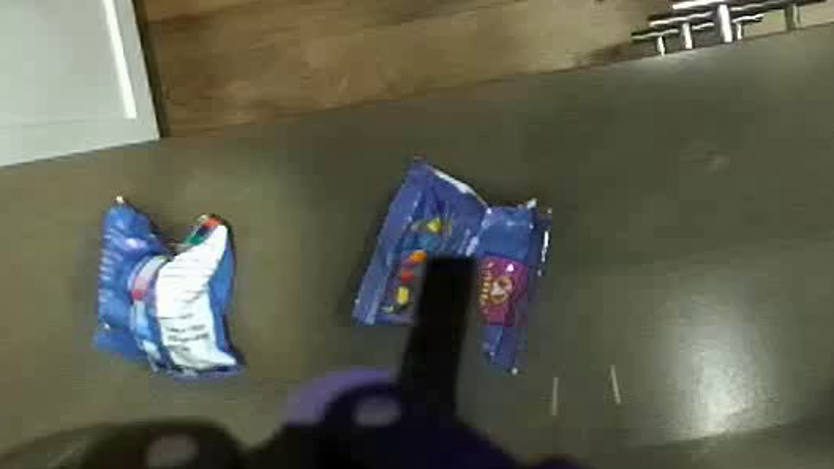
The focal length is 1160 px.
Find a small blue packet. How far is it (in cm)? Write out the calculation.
Pixel: (168, 285)
Endpoints: (99, 284), (229, 296)
Span in pixels = sqrt((229 - 99)^2 + (296 - 284)^2) = 131 px
Actual span ≈ 5.1 cm
Distance = focal length * actual span / span in pixels = 1160 * 5.1 / 131 = 45.2 cm
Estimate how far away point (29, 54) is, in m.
1.090
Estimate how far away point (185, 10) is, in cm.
136.6
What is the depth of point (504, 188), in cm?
47.0
